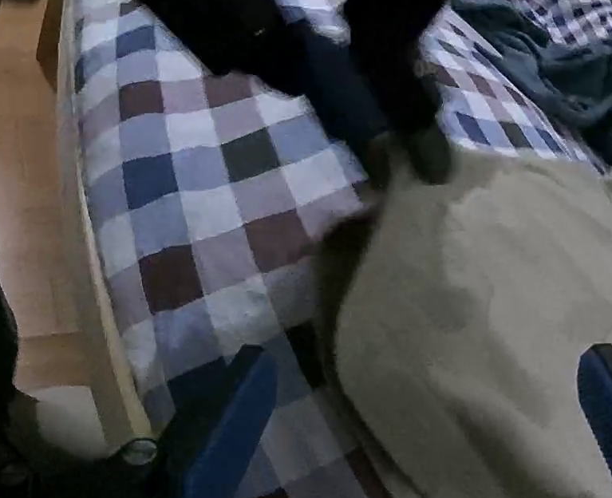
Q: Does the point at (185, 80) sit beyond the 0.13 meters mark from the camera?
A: yes
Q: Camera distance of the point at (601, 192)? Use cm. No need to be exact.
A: 32
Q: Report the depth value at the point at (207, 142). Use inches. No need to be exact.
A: 9
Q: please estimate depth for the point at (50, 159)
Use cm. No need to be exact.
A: 71
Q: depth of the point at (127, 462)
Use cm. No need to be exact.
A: 8
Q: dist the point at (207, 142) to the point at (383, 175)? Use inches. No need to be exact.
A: 4
